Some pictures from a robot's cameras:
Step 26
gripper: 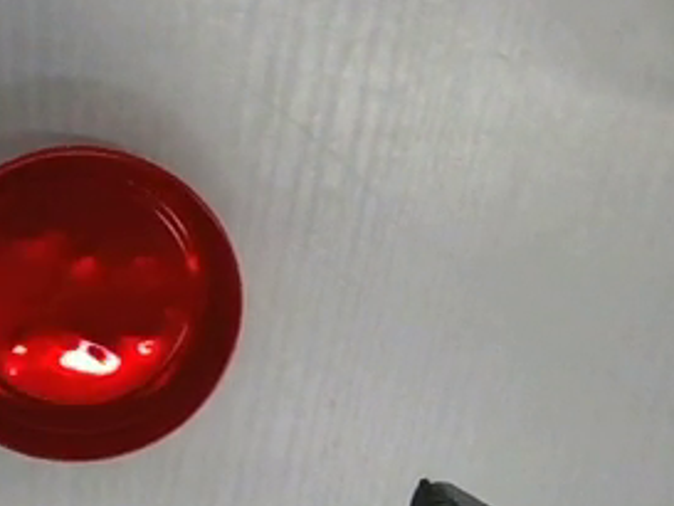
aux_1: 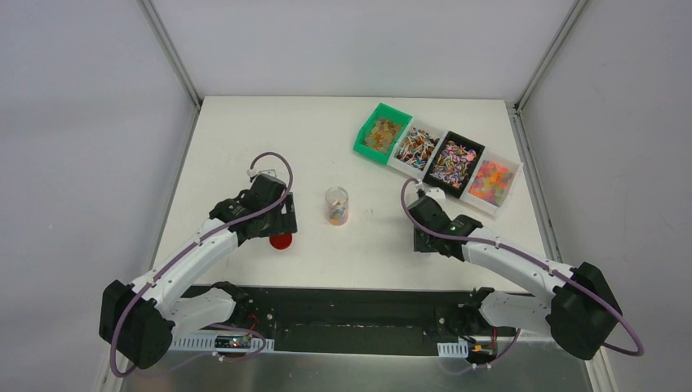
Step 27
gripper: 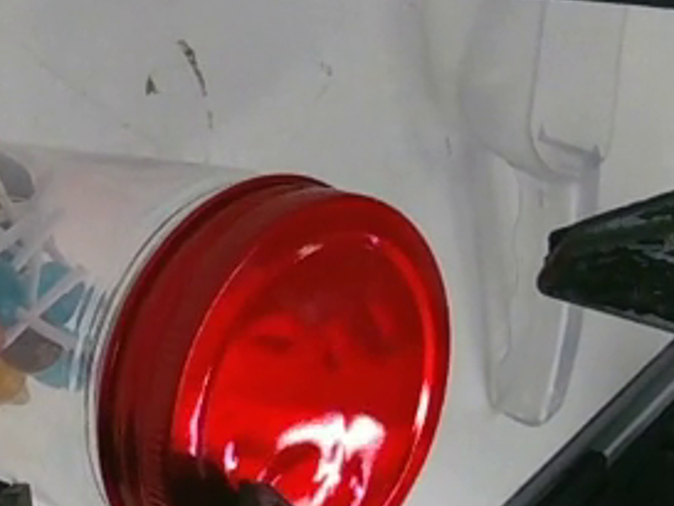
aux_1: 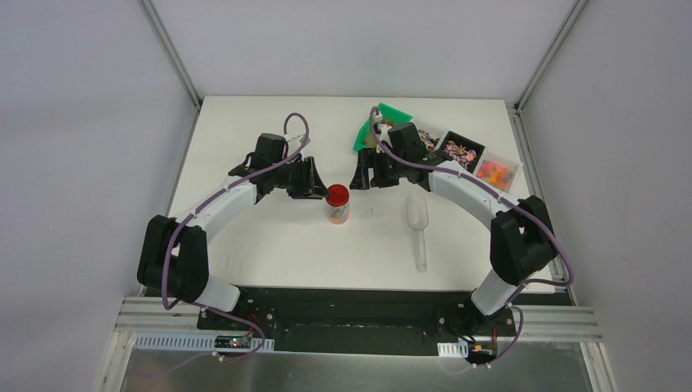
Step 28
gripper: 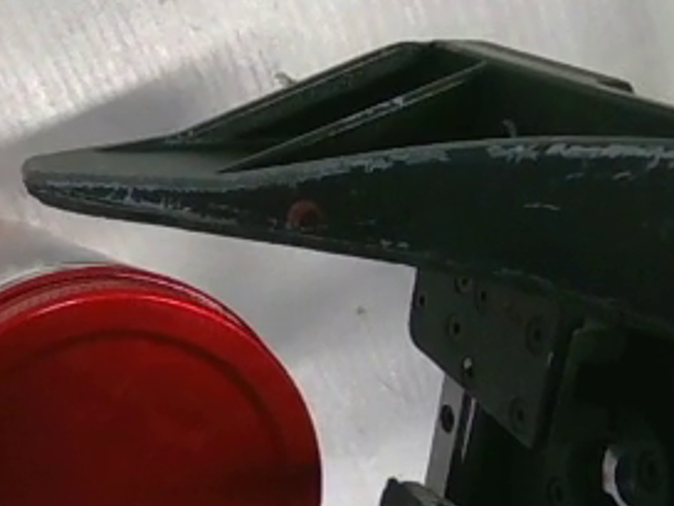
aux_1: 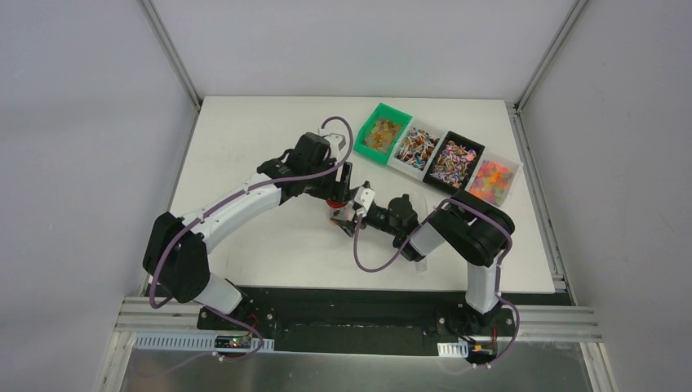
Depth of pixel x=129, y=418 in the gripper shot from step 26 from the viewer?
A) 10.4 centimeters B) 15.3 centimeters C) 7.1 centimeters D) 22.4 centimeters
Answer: D) 22.4 centimeters
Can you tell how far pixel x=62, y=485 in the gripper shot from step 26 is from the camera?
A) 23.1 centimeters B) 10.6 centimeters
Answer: A) 23.1 centimeters
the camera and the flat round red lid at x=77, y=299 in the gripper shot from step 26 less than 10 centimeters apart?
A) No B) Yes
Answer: A) No
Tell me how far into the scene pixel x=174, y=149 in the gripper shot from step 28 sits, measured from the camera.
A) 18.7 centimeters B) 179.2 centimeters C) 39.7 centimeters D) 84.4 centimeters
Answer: A) 18.7 centimeters
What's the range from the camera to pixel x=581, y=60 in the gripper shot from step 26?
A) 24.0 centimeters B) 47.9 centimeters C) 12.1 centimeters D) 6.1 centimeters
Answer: A) 24.0 centimeters
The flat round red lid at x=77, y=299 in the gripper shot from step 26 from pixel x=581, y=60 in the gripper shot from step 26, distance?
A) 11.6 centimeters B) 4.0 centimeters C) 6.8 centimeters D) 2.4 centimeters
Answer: A) 11.6 centimeters
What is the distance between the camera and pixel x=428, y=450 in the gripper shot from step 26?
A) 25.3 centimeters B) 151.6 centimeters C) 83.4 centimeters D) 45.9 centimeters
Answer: A) 25.3 centimeters
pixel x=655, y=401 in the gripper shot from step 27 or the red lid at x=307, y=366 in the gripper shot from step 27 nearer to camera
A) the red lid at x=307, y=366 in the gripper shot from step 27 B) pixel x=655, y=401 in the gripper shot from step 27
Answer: A) the red lid at x=307, y=366 in the gripper shot from step 27
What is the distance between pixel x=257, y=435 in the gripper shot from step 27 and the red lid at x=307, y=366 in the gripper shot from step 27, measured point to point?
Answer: 1.3 centimeters.
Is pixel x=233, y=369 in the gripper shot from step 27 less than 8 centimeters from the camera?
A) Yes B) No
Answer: B) No
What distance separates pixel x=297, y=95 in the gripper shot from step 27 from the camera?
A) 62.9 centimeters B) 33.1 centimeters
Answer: B) 33.1 centimeters
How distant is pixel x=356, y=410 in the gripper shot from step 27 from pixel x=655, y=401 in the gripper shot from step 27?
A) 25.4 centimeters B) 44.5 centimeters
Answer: B) 44.5 centimeters
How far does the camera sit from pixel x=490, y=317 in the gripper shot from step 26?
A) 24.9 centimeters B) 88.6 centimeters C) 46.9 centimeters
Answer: A) 24.9 centimeters
